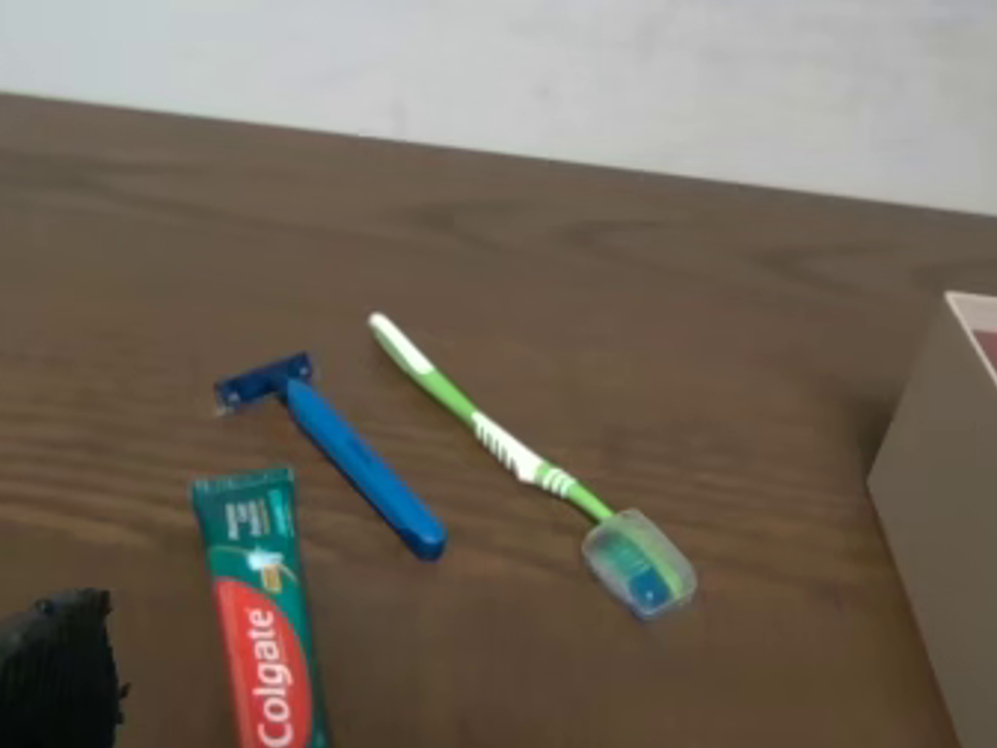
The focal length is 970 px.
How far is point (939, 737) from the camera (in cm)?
29.3
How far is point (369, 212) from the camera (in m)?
0.528
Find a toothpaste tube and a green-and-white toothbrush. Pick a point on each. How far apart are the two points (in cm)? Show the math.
Toothpaste tube: pixel (241, 503), depth: about 31.9 cm
Green-and-white toothbrush: pixel (639, 562), depth: about 31.8 cm
Gap across the image: about 13.3 cm
Depth gap = 31.9 - 31.8 = 0.1 cm
Total distance = sqrt(gap across the image^2 + depth gap^2) = sqrt(13.3^2 + 0.1^2) = 13.3 cm
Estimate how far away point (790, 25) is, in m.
0.582
